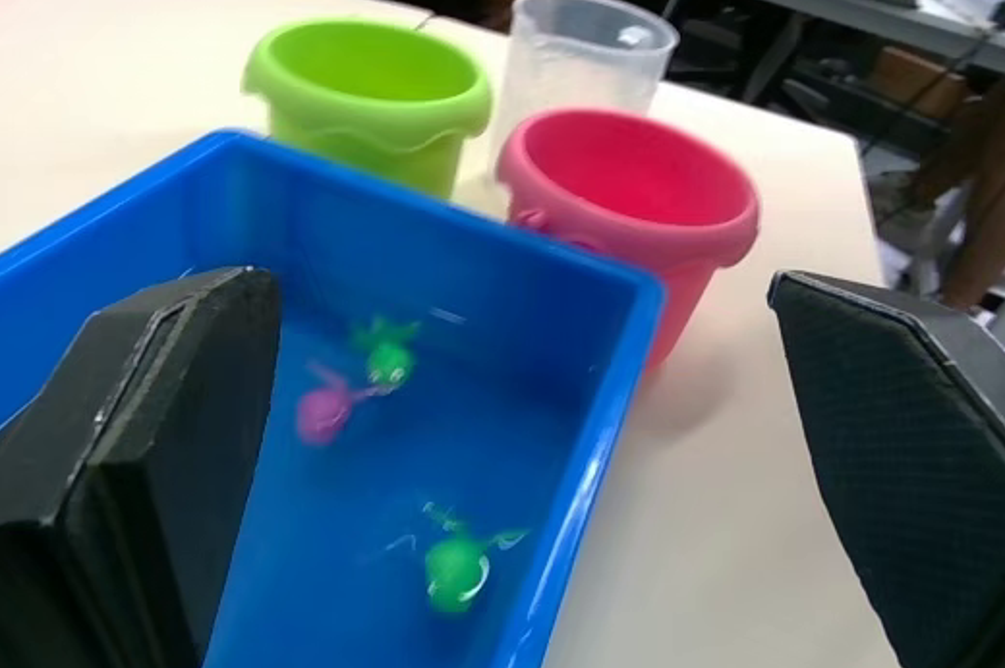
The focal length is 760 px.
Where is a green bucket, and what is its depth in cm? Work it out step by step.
Position in the image: (373, 120)
Opposite edges: (252, 52), (479, 133)
Size in the image = sqrt((479 - 252)**2 + (133 - 52)**2) = 241 px
True size ~ 10.7 cm
Depth = focal length * true size / size in the image = 760 * 10.7 / 241 = 33.7 cm
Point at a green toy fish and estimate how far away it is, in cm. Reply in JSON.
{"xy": [391, 361], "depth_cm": 30.5}
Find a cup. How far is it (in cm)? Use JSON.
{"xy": [617, 184], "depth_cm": 38.4}
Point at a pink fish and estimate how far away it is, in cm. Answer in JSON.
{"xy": [325, 406], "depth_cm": 28.6}
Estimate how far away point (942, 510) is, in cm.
6.7
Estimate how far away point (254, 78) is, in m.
0.33
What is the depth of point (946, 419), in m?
0.07
